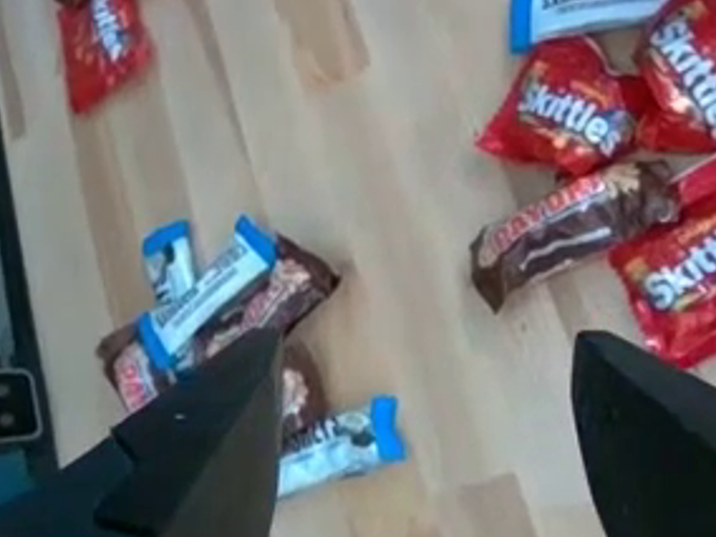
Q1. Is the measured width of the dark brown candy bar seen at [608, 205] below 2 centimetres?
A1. No.

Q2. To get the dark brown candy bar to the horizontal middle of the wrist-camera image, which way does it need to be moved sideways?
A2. left

